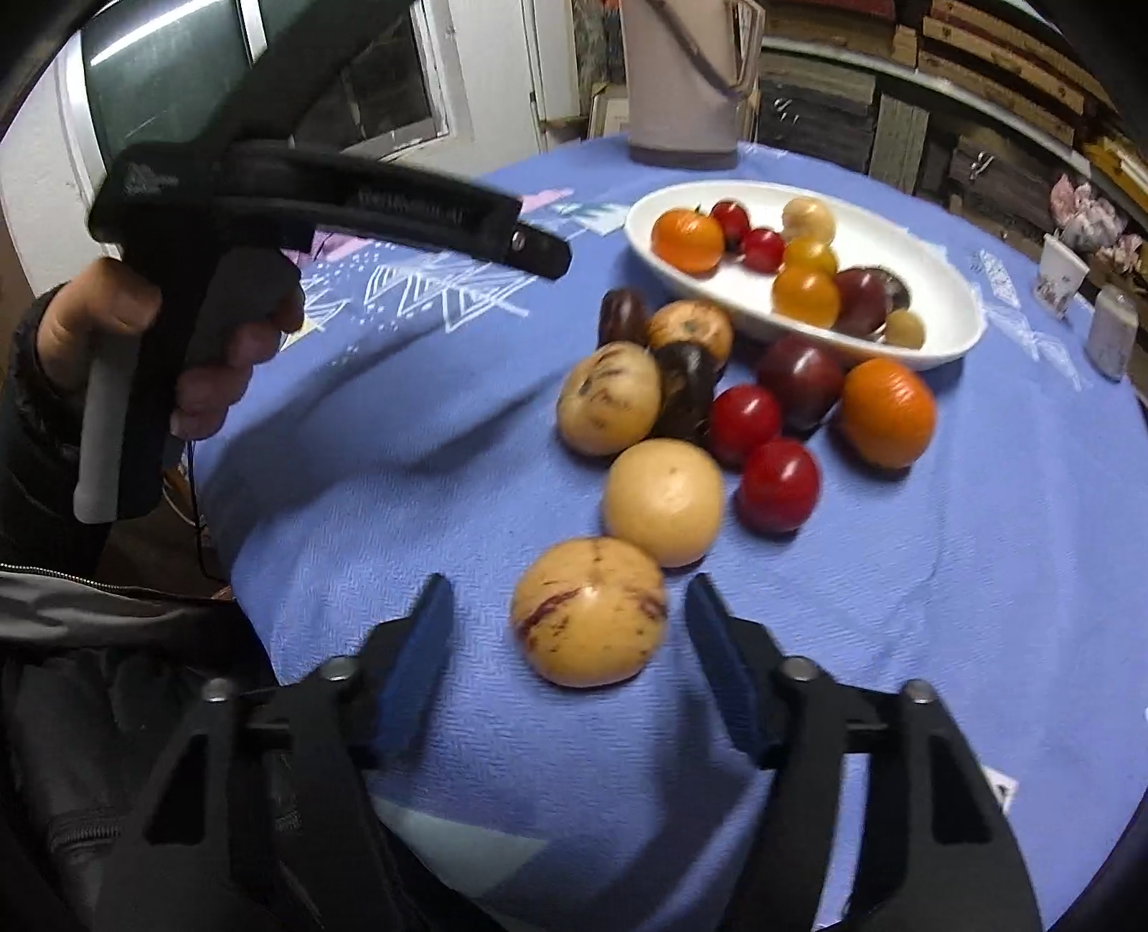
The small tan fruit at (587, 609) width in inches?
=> 1.7
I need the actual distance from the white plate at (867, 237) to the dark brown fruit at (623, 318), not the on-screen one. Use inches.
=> 11.2
